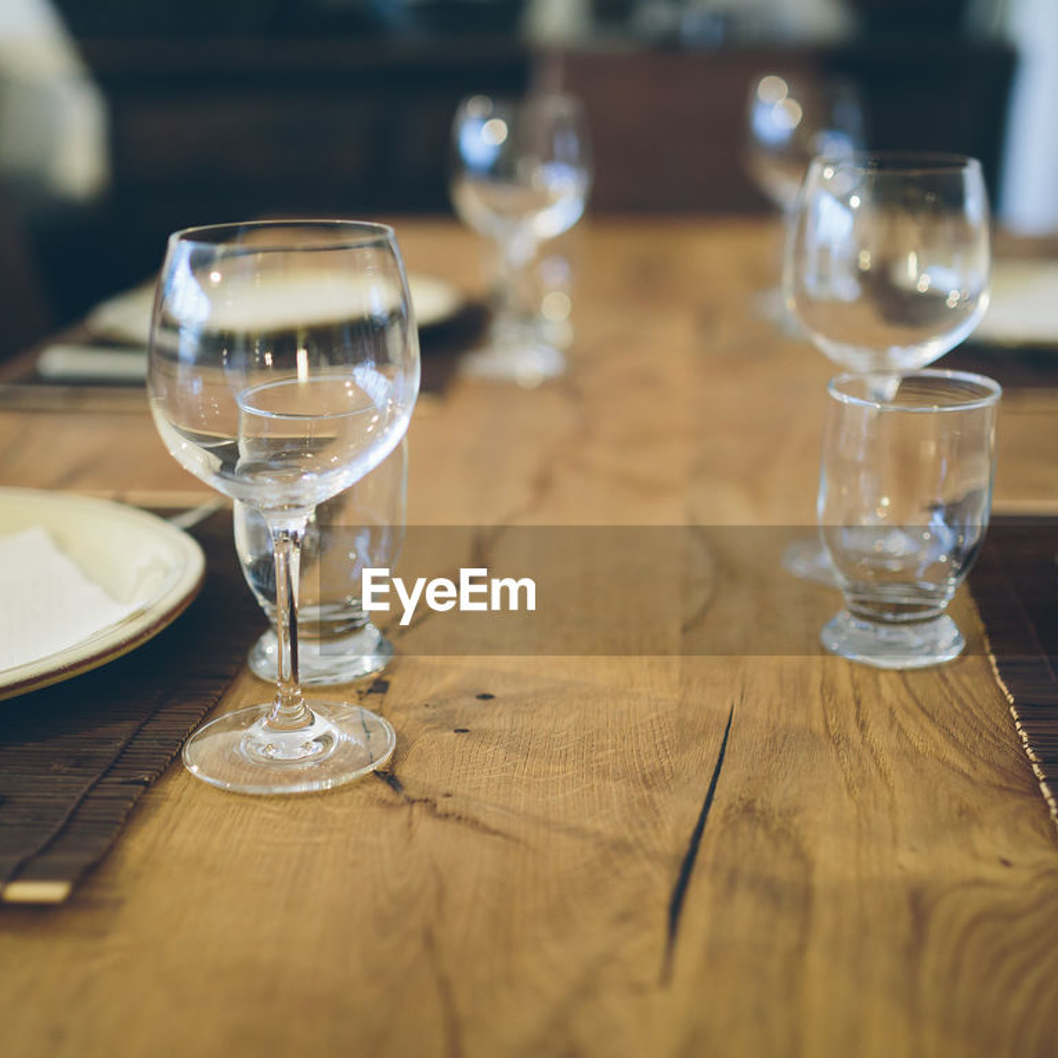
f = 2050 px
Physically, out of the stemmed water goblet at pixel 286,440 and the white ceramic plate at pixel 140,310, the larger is the white ceramic plate.
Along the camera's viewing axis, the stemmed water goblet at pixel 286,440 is 68 centimetres out.
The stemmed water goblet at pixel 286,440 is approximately 8 centimetres in width.
